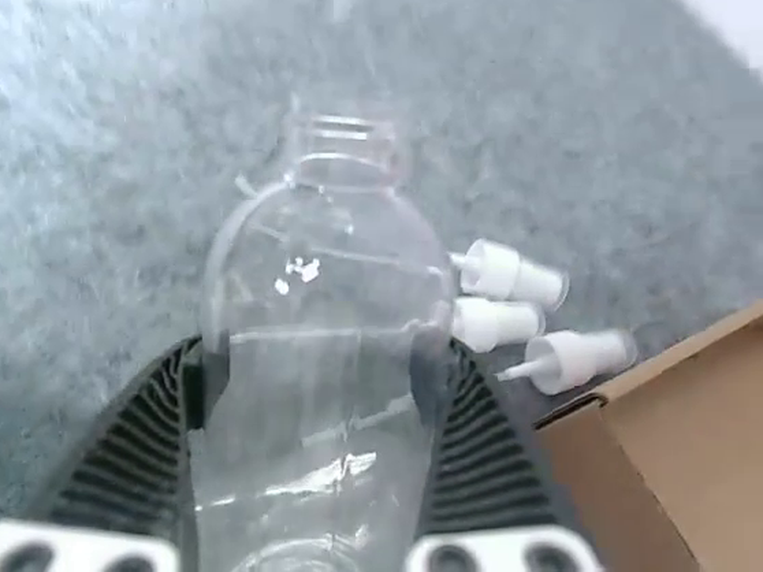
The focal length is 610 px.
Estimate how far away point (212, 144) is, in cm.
27.3
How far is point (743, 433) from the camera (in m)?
0.26
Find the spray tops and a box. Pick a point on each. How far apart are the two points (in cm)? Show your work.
Spray tops: pixel (509, 305), depth ≈ 25.9 cm
Box: pixel (696, 435), depth ≈ 25.6 cm
Offset across the image ≈ 9.3 cm
Depth offset = 25.9 - 25.6 = 0.3 cm
Distance = √(offset across the image² + depth offset²) = √(9.3² + 0.3²) = 9.3 cm
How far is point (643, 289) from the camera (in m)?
0.28
